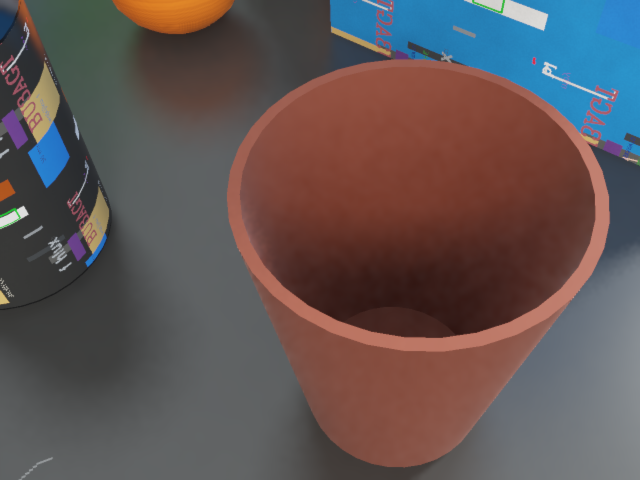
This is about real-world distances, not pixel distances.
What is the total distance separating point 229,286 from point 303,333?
0.125 m

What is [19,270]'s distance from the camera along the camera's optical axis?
0.839 ft

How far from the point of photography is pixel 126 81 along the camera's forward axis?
13.78 inches

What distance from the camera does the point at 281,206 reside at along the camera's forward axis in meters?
0.200

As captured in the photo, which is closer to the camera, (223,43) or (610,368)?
(610,368)

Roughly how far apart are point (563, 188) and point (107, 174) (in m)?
0.204

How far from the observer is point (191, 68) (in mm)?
354

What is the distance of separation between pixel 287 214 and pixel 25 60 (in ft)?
0.302

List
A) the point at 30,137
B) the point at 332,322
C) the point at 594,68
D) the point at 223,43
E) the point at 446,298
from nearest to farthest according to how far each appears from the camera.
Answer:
the point at 332,322 → the point at 30,137 → the point at 446,298 → the point at 594,68 → the point at 223,43

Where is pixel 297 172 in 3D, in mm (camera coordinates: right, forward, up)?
(-6, 201, 19)

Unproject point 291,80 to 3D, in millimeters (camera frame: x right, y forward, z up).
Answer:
(-14, 346, 76)

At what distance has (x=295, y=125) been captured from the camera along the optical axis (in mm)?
191

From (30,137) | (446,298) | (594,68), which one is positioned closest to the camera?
(30,137)

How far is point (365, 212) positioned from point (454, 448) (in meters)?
0.083

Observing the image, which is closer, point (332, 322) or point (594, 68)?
point (332, 322)

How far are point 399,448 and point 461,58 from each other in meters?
0.186

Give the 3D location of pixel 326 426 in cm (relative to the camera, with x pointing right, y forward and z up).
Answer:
(0.2, 22.7, -5.8)

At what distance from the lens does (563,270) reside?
0.174 metres

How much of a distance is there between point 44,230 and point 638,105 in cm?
22.9

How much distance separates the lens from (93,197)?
273 millimetres

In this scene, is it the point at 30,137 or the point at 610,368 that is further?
the point at 610,368

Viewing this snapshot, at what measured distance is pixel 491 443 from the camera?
23.8 centimetres

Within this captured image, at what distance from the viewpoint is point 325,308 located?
24.9cm
